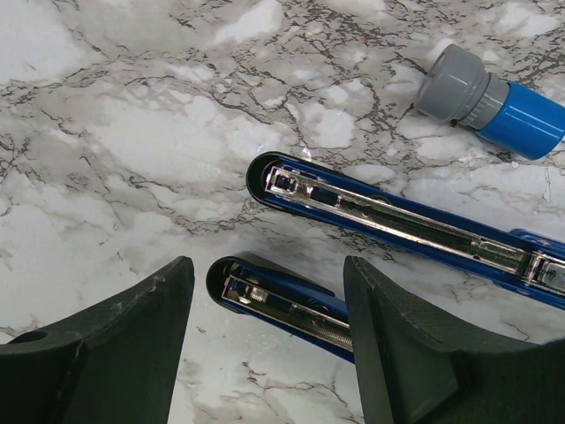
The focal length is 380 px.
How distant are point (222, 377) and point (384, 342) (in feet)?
0.544

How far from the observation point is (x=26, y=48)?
229 millimetres

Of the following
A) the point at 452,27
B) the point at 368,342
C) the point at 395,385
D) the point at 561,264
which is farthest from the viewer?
the point at 452,27

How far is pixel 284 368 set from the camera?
223mm

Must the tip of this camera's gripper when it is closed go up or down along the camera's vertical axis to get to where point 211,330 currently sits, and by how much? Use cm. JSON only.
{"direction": "down", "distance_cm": 5.0}

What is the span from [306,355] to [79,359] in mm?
173

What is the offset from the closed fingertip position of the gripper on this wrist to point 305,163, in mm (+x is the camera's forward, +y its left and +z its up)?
(40, -16, 44)

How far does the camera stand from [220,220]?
22.1 cm

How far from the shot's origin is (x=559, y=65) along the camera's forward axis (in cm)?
18.9

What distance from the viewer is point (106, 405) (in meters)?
0.075

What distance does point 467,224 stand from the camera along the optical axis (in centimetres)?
17.9

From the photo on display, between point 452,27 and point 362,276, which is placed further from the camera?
point 452,27

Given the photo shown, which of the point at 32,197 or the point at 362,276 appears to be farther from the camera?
the point at 32,197

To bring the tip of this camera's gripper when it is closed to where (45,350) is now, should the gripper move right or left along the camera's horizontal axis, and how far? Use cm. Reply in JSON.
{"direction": "left", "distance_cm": 3.3}

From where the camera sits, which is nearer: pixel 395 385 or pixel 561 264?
pixel 395 385

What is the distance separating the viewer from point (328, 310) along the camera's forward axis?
0.626ft

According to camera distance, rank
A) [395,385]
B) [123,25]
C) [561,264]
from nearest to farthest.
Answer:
[395,385] → [561,264] → [123,25]

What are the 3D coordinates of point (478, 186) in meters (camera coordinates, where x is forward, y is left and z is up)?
(0.199, -0.104, 0.013)

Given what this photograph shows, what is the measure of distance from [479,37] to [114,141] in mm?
208

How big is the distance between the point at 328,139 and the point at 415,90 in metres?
0.051

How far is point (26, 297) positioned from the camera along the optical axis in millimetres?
243

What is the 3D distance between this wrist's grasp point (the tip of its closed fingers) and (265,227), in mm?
70

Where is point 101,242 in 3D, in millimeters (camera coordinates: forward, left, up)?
(233, 110, -19)

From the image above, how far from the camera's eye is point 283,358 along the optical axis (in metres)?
0.222

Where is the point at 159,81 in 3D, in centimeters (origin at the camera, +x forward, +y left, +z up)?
(21.9, 7.0, 7.4)

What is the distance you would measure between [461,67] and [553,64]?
0.208 feet

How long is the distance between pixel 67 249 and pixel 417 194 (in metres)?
0.210
